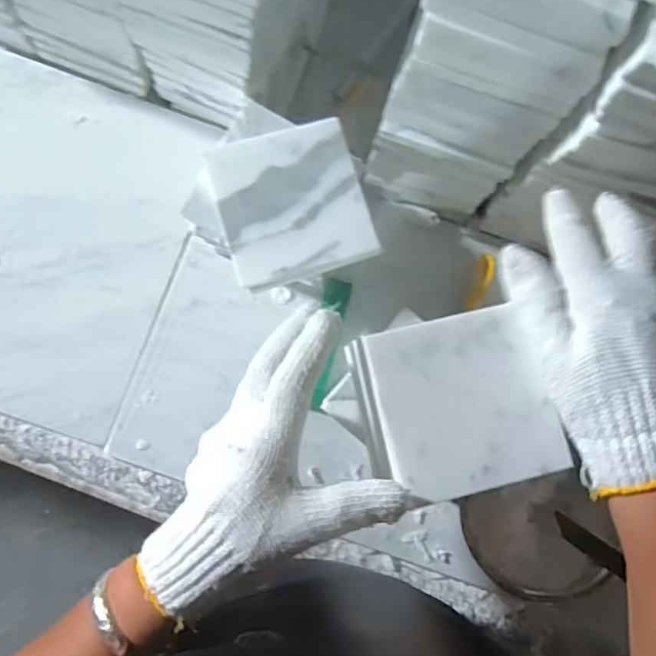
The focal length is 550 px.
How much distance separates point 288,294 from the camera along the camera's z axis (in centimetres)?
50.1

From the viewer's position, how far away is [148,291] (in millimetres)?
497

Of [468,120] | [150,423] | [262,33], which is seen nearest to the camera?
[468,120]

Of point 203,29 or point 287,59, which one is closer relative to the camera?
point 203,29

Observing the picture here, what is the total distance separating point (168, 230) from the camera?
507mm

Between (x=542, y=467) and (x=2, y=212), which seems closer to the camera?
(x=542, y=467)

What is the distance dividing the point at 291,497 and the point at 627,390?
7.01 inches

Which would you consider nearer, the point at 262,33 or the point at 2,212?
the point at 262,33

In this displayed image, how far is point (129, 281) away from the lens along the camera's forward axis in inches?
19.56

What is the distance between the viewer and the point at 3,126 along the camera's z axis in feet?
1.621

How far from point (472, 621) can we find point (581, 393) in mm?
297

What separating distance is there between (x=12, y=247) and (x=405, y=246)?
352mm

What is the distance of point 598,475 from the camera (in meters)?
0.282

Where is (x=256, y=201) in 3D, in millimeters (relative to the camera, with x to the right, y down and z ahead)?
(-50, -87, 389)

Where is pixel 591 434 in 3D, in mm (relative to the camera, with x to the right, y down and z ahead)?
(135, 55, 281)

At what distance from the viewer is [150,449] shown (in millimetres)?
469

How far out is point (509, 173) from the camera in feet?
1.340

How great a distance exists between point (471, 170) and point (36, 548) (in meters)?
1.185

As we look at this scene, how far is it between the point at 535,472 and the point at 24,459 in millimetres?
419

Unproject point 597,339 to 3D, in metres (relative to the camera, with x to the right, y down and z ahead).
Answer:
(0.137, 0.006, 0.281)

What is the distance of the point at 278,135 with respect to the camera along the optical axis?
0.400 meters

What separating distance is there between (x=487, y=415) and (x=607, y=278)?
0.098 meters

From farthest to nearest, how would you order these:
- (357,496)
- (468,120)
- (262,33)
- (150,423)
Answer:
1. (150,423)
2. (262,33)
3. (468,120)
4. (357,496)
